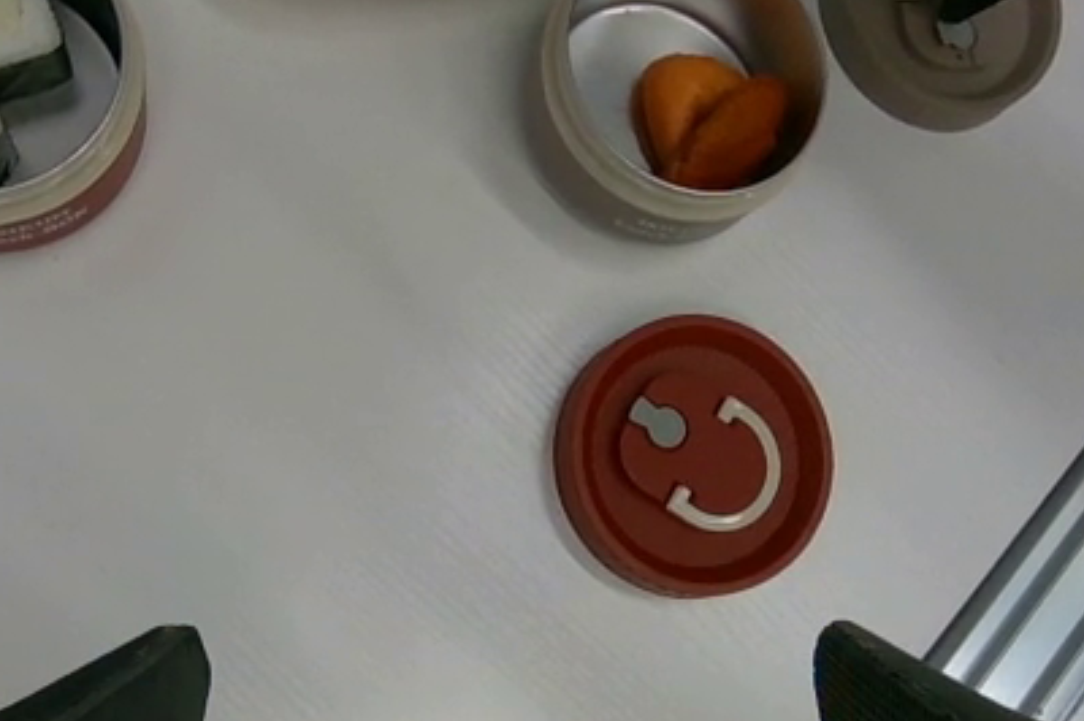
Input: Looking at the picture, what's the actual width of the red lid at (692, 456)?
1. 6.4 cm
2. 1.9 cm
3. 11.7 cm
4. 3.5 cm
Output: 3
